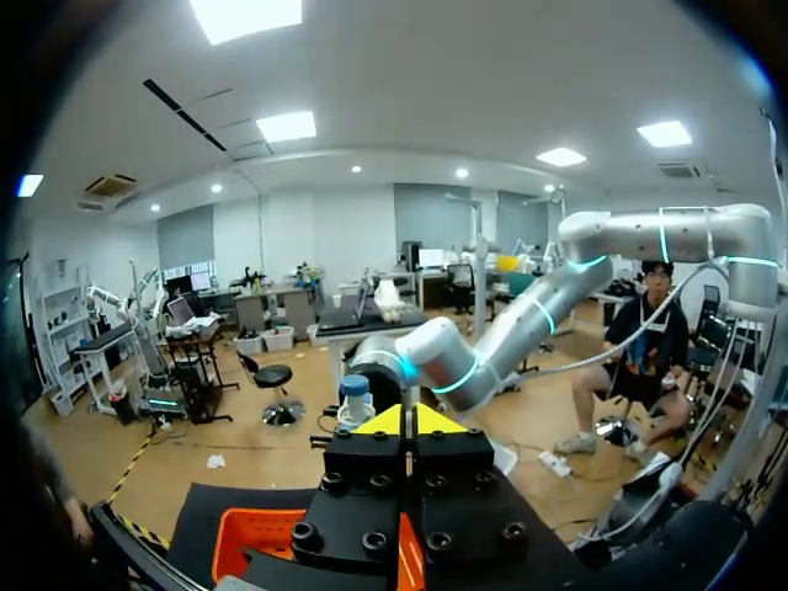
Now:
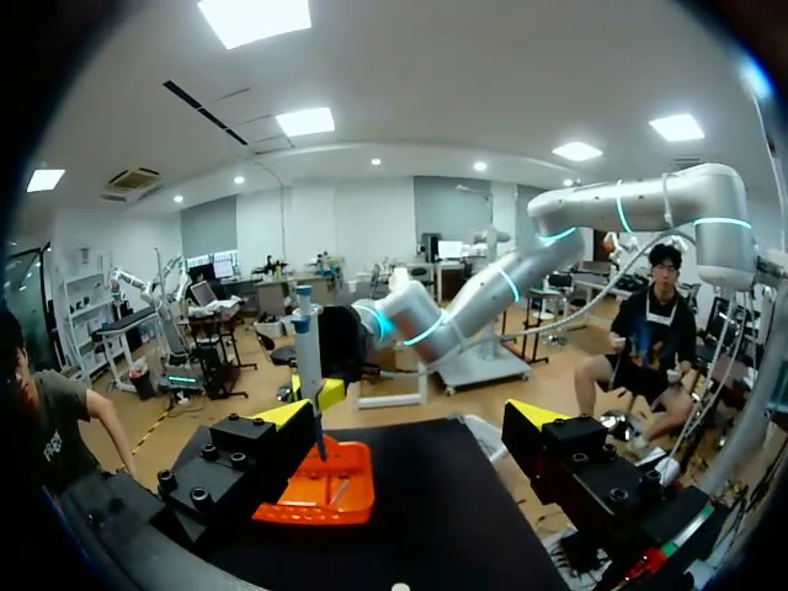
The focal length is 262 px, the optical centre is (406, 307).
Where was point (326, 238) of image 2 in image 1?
[305, 248]
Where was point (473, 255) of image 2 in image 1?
[455, 263]
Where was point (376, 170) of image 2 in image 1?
[356, 177]
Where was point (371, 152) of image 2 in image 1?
[352, 159]
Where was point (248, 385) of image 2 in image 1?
[231, 408]
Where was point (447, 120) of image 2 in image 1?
[432, 126]
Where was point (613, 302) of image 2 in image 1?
[596, 305]
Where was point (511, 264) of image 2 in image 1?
[546, 293]
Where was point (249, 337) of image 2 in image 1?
[229, 354]
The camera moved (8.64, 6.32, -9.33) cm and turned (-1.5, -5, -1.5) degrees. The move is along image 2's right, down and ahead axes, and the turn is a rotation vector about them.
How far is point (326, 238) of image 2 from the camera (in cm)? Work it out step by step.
In image 1: (305, 248)
Lens distortion: small
With the camera's turn undone = (305, 248) rotated by (1.5, 5, 1.5) degrees = (332, 240)
Shift in x = 332 - 326 = 6 px, too small to triangulate
Depth ≈ 461.6 cm
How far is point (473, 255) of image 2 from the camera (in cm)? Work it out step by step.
In image 1: (455, 263)
Lens distortion: small
With the camera's turn undone = (455, 263) rotated by (1.5, 5, 1.5) degrees = (481, 257)
Shift in x = 481 - 473 = 8 px, too small to triangulate
Depth ≈ 435.0 cm
